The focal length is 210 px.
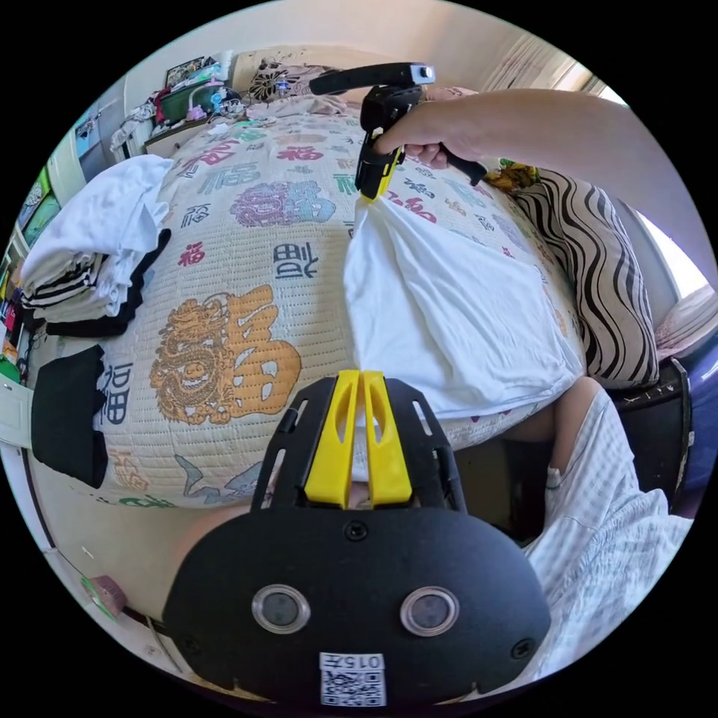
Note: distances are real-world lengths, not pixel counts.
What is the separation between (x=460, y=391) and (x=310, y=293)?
9.50 inches

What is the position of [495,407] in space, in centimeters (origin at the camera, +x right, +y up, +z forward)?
(20.9, -6.6, 28.6)

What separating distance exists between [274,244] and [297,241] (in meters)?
0.036

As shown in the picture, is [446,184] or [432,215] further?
[446,184]

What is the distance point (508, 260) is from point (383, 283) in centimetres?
38.4

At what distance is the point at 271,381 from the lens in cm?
21.9

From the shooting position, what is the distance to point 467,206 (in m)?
0.463

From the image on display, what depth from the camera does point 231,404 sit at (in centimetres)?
19.9

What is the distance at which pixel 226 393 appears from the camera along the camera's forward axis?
7.95 inches

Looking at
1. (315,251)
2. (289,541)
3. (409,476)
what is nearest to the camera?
(289,541)

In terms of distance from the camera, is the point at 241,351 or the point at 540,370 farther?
the point at 540,370

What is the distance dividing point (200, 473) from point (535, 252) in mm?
1029

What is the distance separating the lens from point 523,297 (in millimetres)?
377

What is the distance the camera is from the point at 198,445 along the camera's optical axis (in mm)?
176

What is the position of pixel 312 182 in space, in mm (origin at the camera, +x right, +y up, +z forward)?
(-108, 396, 342)

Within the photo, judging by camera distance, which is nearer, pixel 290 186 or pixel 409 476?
pixel 409 476

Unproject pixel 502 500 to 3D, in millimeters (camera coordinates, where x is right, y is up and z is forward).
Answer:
(739, -707, 815)

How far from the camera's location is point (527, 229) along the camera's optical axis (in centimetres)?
61.8

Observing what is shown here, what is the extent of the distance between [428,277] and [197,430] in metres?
0.370

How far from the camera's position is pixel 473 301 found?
317mm

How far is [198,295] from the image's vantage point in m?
0.226

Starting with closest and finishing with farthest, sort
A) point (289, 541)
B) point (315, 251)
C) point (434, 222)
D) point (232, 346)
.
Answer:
1. point (289, 541)
2. point (232, 346)
3. point (315, 251)
4. point (434, 222)

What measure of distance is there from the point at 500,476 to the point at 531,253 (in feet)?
3.299
